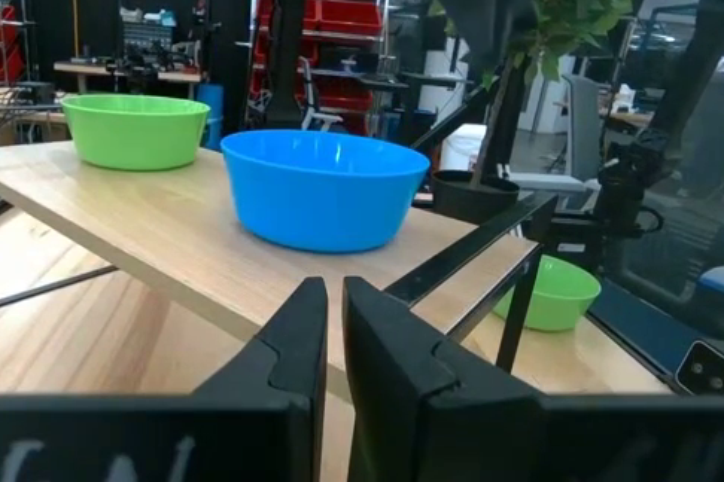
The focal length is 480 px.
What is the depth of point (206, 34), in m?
3.62
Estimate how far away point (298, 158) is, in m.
0.33
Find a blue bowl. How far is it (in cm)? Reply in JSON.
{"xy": [324, 185], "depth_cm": 22.9}
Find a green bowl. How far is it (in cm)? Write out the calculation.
Location: (134, 131)
Endpoints: (70, 129), (201, 136)
Size in pixels = sqrt((201 - 70)^2 + (136 - 129)^2) = 131 px
Physical size: about 10.1 cm
Distance = focal length * physical size / size in pixels = 480 * 10.1 / 131 = 37.0 cm
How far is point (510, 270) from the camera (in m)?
0.25
